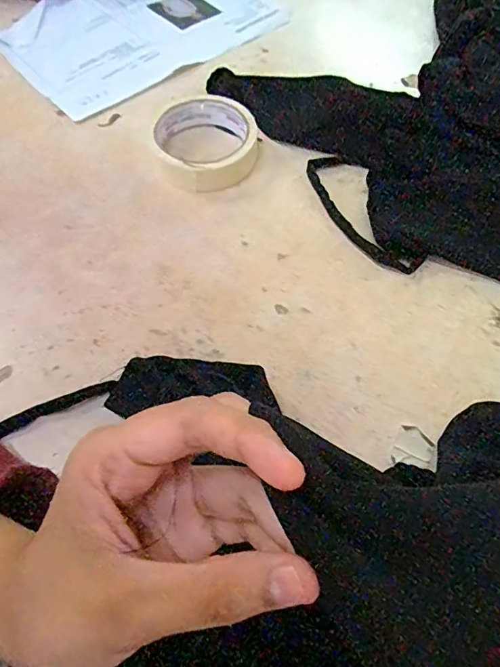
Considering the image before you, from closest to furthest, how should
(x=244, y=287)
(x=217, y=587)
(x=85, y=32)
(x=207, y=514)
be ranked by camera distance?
(x=217, y=587)
(x=207, y=514)
(x=244, y=287)
(x=85, y=32)

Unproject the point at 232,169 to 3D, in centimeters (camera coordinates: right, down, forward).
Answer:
(-1.5, -14.1, 42.1)

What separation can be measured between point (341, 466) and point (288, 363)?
78 millimetres

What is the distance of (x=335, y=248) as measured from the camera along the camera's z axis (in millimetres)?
393

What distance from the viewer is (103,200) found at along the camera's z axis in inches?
16.35

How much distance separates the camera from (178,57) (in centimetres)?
50.3

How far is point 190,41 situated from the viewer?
0.521 meters

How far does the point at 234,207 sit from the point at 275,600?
1.070 feet

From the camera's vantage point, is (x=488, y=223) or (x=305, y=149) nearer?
(x=488, y=223)

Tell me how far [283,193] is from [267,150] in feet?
0.154

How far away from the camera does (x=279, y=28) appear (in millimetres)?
543

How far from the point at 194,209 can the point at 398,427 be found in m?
0.233

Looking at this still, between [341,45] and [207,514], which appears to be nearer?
[207,514]

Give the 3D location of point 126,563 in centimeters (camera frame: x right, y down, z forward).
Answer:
(-3.8, 7.1, 15.1)

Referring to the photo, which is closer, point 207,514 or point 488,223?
point 207,514

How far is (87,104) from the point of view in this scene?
466 mm

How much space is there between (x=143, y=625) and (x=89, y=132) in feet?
1.404

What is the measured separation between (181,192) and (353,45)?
0.908 ft

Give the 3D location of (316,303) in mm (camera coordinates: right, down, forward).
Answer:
(50, -23, 370)

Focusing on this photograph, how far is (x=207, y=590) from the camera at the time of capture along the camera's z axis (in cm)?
14.0

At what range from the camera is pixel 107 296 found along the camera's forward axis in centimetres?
36.4

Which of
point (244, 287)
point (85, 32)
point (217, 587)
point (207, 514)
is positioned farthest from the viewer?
point (85, 32)

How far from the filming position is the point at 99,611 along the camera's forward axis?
14.5 cm
